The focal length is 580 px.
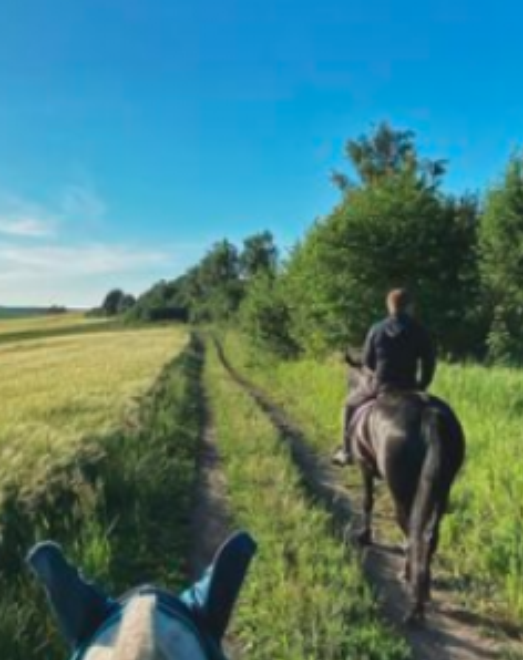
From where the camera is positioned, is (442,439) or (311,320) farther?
(311,320)

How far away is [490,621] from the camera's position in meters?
5.44

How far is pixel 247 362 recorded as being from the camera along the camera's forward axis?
111 ft

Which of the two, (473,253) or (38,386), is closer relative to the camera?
(38,386)

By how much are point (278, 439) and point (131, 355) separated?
21.1 meters

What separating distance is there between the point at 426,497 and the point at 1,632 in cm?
383

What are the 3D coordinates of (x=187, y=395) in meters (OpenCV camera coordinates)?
(-2.43, 2.13, 18.26)

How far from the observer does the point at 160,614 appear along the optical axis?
4.55ft

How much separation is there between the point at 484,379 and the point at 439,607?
7.10 meters

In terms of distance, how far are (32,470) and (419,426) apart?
472 centimetres

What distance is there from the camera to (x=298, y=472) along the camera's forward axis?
917cm

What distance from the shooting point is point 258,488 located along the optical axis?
849cm

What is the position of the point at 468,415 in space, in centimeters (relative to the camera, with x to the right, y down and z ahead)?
(320, 139, 967)

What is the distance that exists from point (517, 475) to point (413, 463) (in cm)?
169

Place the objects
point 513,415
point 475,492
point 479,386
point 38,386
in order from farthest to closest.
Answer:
1. point 38,386
2. point 479,386
3. point 513,415
4. point 475,492

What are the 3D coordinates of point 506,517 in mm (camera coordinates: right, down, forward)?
(2521, 1995, 6442)

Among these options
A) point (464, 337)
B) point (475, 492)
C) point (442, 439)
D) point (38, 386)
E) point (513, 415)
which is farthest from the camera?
point (464, 337)

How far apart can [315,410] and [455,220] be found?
9.62 metres

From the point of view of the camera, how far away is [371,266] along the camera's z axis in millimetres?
19947

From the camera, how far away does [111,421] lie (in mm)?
10944

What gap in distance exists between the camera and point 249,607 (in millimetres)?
5065

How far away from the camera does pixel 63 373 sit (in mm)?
22318

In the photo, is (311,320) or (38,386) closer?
(38,386)
